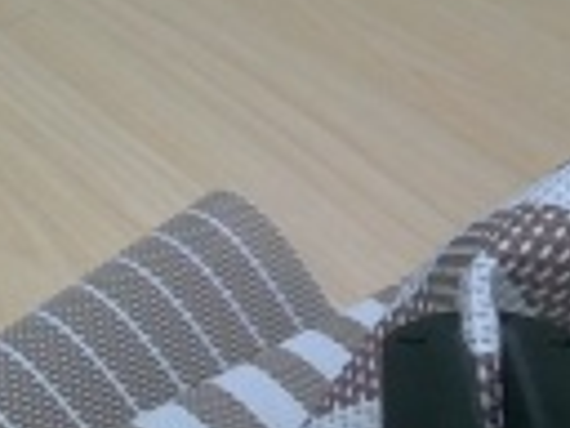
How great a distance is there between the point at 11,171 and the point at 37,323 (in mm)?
98

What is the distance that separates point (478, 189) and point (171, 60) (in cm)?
12.6

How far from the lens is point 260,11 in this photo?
1.317 feet

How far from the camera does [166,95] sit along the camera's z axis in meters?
0.359

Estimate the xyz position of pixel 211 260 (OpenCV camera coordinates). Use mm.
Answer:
(-19, 13, 259)

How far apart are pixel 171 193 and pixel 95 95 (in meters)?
0.058

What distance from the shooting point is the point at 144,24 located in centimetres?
39.0

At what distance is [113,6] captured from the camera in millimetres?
397

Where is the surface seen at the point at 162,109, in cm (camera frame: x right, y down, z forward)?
(-4.2, -3.6, 35.3)

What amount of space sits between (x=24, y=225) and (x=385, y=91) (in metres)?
0.140

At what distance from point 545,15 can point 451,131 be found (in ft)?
0.307

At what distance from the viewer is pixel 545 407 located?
0.261 ft

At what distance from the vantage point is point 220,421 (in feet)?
0.708

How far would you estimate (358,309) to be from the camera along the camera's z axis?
28.2cm

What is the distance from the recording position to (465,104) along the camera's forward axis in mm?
364

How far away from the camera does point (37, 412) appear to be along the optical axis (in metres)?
0.222

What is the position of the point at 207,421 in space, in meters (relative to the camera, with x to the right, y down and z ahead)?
(-0.017, 0.046, 0.215)

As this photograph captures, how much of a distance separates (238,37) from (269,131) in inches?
2.25
